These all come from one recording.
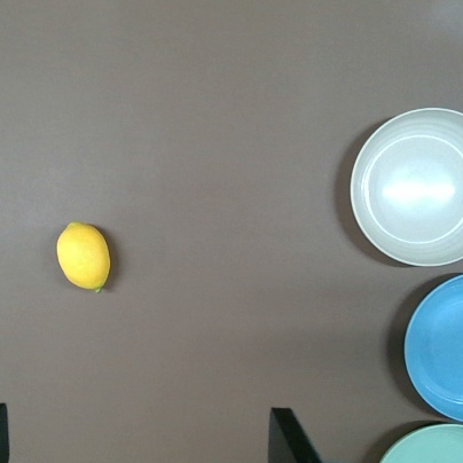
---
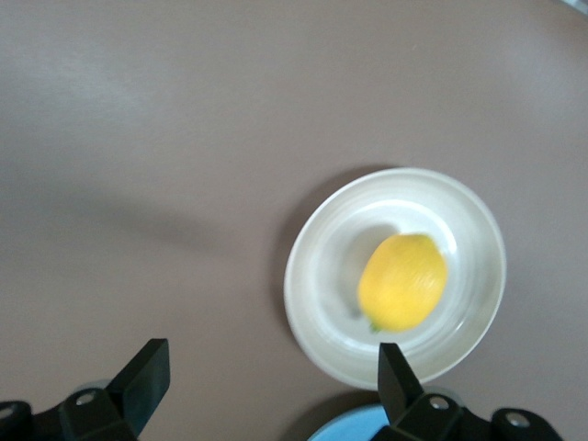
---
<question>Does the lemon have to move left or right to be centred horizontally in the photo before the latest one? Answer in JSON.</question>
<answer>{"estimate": "right"}</answer>
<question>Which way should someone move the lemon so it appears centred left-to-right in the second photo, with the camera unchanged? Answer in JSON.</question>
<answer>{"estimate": "left"}</answer>
